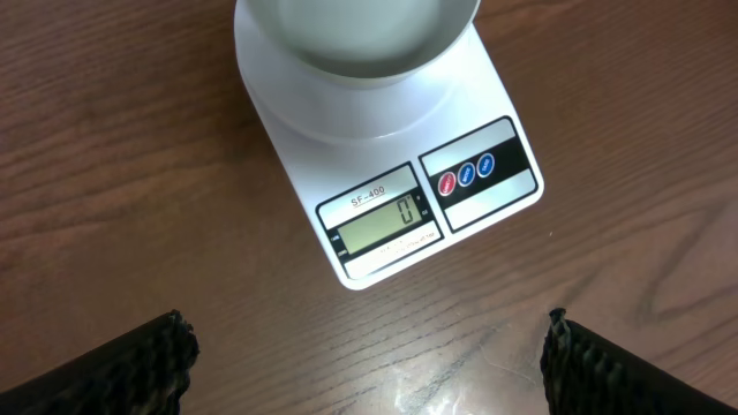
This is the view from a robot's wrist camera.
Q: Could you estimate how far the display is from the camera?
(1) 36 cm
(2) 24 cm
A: 2
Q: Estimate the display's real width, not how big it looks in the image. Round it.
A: 2 cm
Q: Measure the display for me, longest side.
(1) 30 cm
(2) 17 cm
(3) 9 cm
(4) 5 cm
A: 4
